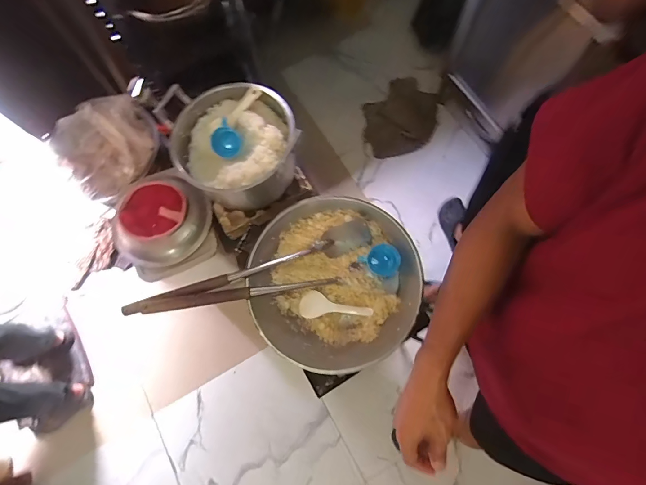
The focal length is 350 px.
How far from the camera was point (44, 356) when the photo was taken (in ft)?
4.598

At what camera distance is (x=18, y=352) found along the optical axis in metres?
1.284

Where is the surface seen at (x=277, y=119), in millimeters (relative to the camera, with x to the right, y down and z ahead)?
(-127, -347, 975)

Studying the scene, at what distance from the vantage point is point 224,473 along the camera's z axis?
1307mm

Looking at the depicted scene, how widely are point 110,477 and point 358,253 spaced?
134.6cm

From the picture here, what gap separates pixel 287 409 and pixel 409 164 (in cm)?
127.2

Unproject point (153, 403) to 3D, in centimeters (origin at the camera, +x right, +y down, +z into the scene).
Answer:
(-69.1, 65.6, 141.4)

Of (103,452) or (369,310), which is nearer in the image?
(369,310)

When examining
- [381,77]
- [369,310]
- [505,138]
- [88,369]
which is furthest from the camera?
[381,77]

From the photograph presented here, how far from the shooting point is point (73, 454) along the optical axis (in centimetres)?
146.4

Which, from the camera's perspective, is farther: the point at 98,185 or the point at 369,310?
the point at 98,185

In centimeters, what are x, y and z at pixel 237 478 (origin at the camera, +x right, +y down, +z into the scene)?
(-31.9, 87.9, 129.4)

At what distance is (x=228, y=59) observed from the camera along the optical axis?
49.22 inches

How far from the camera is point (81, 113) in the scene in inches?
50.97

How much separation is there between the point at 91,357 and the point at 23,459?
41.9 cm

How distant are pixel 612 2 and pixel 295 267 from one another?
87.4 centimetres

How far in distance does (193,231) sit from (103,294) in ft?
2.801

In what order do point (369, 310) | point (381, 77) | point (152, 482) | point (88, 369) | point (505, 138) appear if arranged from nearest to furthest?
1. point (369, 310)
2. point (505, 138)
3. point (152, 482)
4. point (88, 369)
5. point (381, 77)

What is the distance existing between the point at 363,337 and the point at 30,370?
1462 mm

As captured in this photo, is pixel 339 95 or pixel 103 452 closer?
pixel 103 452

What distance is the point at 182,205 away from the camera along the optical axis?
103.5 cm

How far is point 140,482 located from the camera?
1.327m

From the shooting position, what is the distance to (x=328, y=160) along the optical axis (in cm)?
165.9
